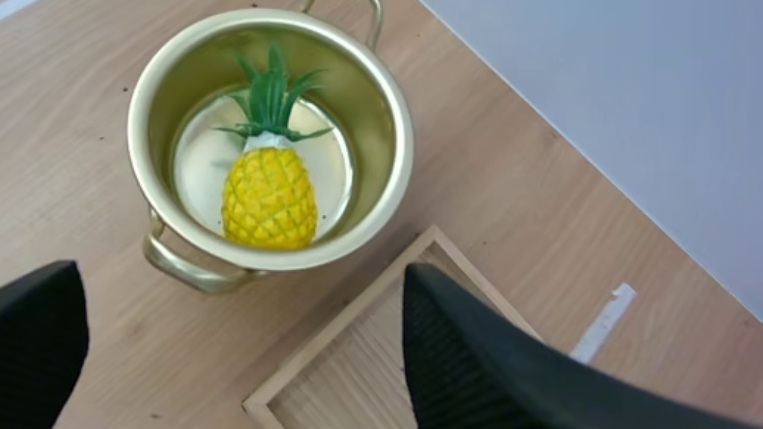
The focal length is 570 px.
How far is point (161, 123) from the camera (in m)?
0.35
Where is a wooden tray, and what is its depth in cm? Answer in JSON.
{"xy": [336, 413], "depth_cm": 32.8}
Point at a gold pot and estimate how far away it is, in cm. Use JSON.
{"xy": [358, 164], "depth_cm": 39.1}
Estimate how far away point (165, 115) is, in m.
0.35
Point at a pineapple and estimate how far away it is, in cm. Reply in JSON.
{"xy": [270, 208], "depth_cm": 32.0}
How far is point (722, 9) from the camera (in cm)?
30.6
